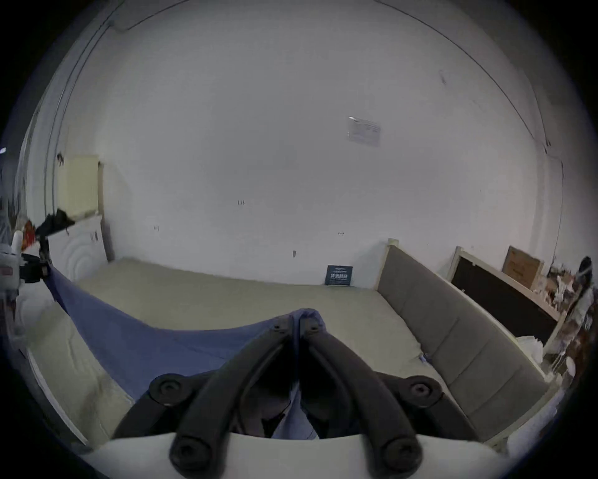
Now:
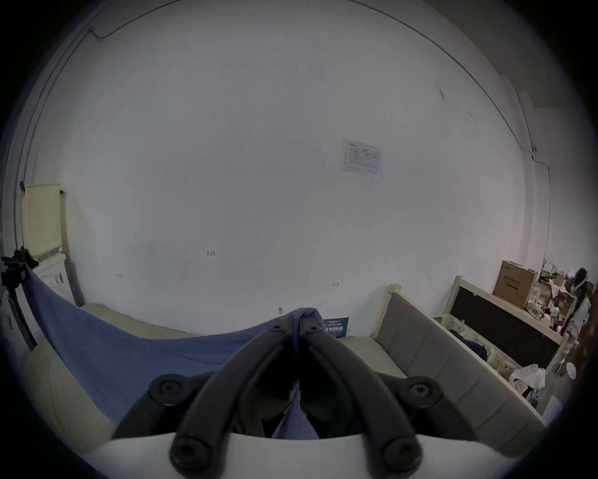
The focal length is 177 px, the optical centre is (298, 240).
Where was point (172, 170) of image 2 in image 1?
[212, 140]
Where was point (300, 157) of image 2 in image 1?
[313, 130]
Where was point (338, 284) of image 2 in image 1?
[343, 234]
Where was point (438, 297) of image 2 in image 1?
[440, 264]
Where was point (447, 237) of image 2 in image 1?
[445, 207]
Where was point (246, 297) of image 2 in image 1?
[267, 240]
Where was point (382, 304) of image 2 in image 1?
[382, 257]
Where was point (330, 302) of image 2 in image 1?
[337, 250]
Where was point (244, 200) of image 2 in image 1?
[270, 162]
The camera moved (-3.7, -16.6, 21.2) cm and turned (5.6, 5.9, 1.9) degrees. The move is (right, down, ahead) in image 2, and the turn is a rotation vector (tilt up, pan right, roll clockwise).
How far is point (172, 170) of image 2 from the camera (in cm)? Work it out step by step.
In image 1: (212, 140)
Lens distortion: too large to triangulate
Estimated depth: about 63.2 cm
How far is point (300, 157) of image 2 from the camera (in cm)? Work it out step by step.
In image 1: (313, 130)
Lens distortion: too large to triangulate
Estimated depth: about 72.1 cm
